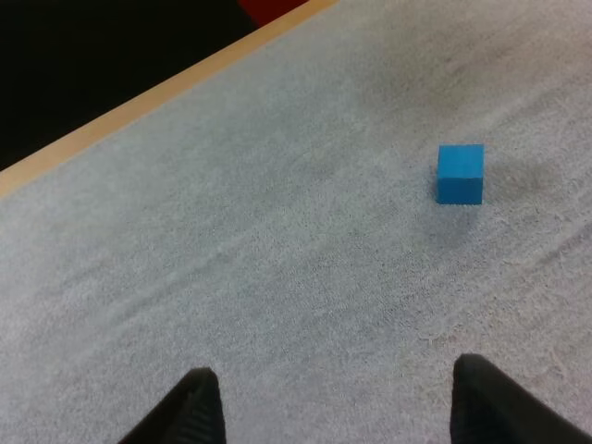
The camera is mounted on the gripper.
<question>Which one's further back, the point at (348, 139) or the point at (231, 418)?</question>
<answer>the point at (348, 139)</answer>
<question>Tell me the distance from the camera to the point at (575, 377).</question>
<answer>approx. 42.1 cm</answer>
<question>Next: the point at (319, 126) or the point at (396, 240), which is closer to the camera?</question>
<answer>the point at (396, 240)</answer>
<question>Estimate depth: the point at (39, 40).</question>
<answer>approx. 76.8 cm</answer>
<question>Tell me how far into the scene the point at (366, 129) sits, measured from the camera.</question>
<answer>approx. 60.9 cm</answer>
<question>what's the real distance the point at (39, 40) to the point at (366, 129)</question>
<answer>approx. 48.0 cm</answer>
